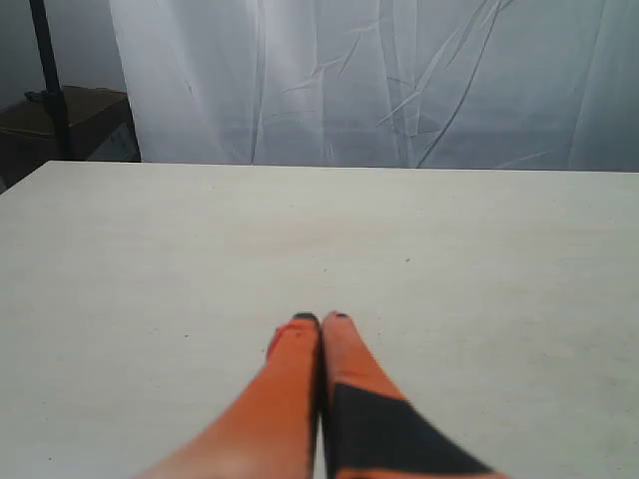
From the camera's viewpoint, is point (x=606, y=289) closer in than point (x=122, y=169)? (Y/N)
Y

am i right that point (x=334, y=196) is further from camera than point (x=351, y=252)
(Y/N)
Y

Which one is more distant from the lens: point (x=400, y=52) or point (x=137, y=326)? Reply in plain English.
Depth comparison of point (x=400, y=52) and point (x=137, y=326): the farther is point (x=400, y=52).

What's the depth of point (x=198, y=175) in this frame? Reply in plain English.
Along the camera's viewing axis, point (x=198, y=175) is 64.7 centimetres out.

Judging from the image, how far is point (x=137, y=326) from point (x=400, y=52)? Reply in plain English.
The distance from point (x=137, y=326) to point (x=400, y=52) is 53.6 centimetres.

What distance separates point (x=334, y=196) from point (x=198, y=175)? Reply in plain English.
The distance from point (x=334, y=196) to point (x=198, y=175) is 18.8 centimetres.

If you stretched a string from point (x=122, y=169) straight to point (x=606, y=289), how long would it be? Reply in plain English.
Going straight from point (x=122, y=169) to point (x=606, y=289) covers 57.7 centimetres.

